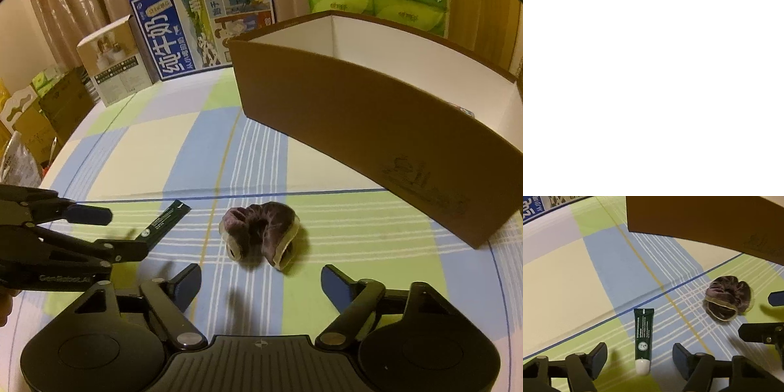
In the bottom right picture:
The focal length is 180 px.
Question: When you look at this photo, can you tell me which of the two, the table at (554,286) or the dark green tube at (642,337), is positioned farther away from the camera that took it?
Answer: table

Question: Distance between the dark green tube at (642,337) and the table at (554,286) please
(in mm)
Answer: 155

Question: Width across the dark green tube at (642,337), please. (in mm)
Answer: 19

